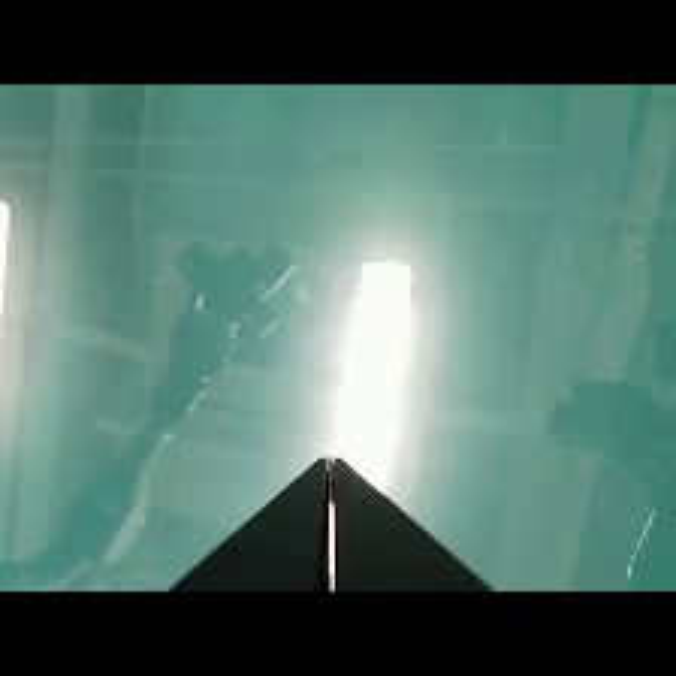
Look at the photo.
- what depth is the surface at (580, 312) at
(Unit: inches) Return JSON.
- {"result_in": 14.2}
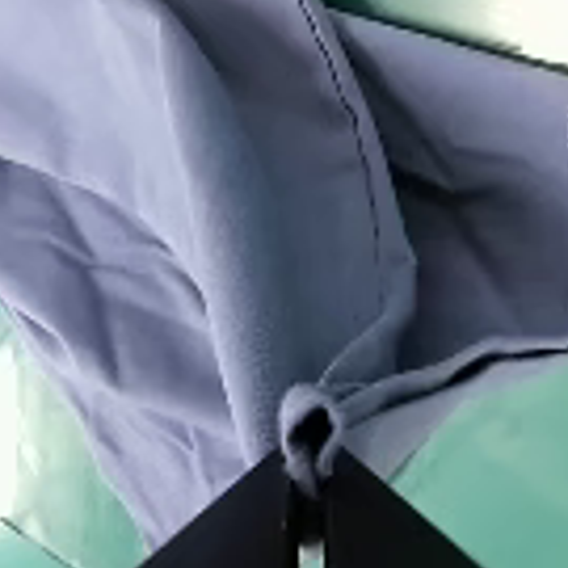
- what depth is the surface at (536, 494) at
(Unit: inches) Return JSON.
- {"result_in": 12.7}
